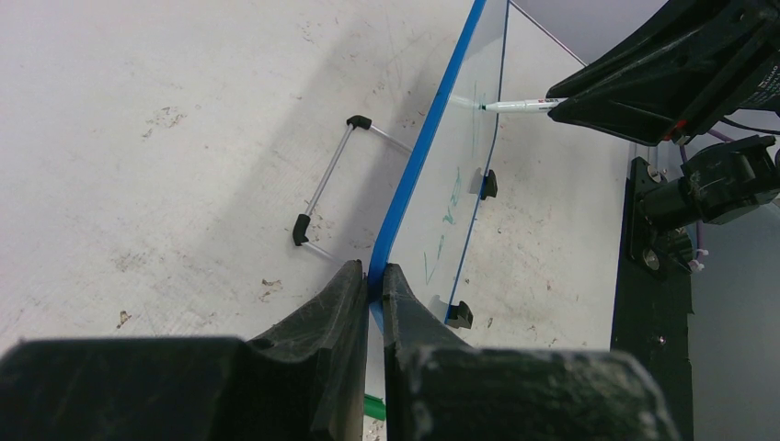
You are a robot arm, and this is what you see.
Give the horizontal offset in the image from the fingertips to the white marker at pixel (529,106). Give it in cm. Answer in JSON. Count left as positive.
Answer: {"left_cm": -10.9}
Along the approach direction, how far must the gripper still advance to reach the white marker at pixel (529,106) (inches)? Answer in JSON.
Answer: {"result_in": 7.0}
